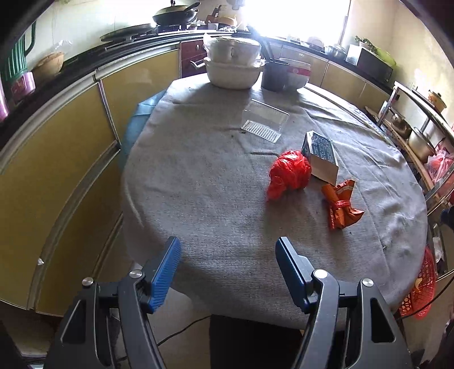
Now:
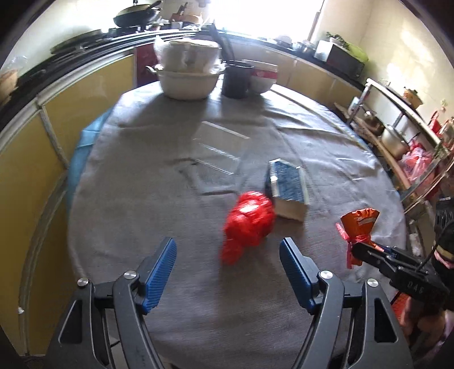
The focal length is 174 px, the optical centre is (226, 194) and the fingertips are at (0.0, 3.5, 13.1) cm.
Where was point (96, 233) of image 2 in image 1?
[152, 174]
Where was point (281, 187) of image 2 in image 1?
[315, 148]
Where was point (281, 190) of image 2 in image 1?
[315, 150]
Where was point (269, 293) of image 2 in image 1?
[304, 236]
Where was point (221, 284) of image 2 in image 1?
[263, 221]
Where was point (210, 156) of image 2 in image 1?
[255, 128]
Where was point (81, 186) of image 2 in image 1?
[140, 140]
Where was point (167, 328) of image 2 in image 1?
[211, 254]
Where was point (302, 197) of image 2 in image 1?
[332, 160]
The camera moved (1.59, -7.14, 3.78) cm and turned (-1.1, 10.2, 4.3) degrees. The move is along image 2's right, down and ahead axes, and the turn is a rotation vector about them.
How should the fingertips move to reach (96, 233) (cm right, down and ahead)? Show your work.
Match in image 1: (152, 174)
Lens distortion: too large to triangulate
Depth by eye ~ 16.8 cm
Right of the camera ~ -16.1 cm
Down from the camera ~ 4.8 cm
From the fingertips = (right, down, depth) - fingertips = (-16.1, 4.8, 16.8) - (0.0, 3.5, 13.1) = (-16.1, 1.3, 3.7) cm
Between the fingers? no
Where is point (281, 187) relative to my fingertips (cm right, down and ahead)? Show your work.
Match in image 1: (315, 148)
Lens distortion: too large to triangulate
Depth by eye ~ 20.9 cm
Right of the camera ~ 6.8 cm
Down from the camera ~ -1.0 cm
From the fingertips = (right, down, depth) - fingertips = (6.8, -1.0, 20.9) - (0.0, 3.5, 13.1) = (6.8, -4.5, 7.8) cm
Between the fingers? no
